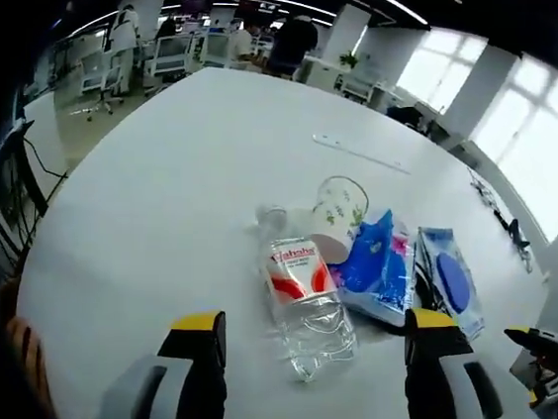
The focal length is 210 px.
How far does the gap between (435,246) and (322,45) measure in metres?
5.294

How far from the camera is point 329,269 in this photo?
0.684 feet

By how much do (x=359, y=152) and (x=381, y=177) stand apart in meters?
0.094

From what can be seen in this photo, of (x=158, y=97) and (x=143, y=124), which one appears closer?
(x=143, y=124)

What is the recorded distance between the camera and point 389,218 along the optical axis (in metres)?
0.233

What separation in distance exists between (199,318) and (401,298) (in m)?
0.193

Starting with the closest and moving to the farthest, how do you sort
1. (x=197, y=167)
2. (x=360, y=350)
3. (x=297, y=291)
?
(x=297, y=291) → (x=360, y=350) → (x=197, y=167)

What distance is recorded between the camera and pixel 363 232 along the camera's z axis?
25.5 cm

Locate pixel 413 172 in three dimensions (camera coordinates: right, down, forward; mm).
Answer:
(370, -110, 495)

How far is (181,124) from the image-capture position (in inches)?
14.40

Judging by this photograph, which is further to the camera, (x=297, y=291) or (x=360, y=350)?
(x=360, y=350)

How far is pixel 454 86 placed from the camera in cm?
197.0

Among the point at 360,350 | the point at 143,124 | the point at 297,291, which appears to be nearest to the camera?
the point at 297,291

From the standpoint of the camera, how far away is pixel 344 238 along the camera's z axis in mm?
195

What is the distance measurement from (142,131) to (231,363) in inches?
15.96

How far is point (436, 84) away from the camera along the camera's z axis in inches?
91.97

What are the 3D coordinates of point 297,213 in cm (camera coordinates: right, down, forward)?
(2.4, 0.5, 27.4)

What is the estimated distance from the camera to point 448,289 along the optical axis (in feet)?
0.749

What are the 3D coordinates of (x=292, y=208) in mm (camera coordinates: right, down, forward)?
(18, -1, 278)

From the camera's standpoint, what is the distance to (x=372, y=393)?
0.131 metres

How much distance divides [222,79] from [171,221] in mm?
642

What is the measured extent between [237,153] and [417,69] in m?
4.469

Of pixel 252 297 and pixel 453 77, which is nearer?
pixel 252 297
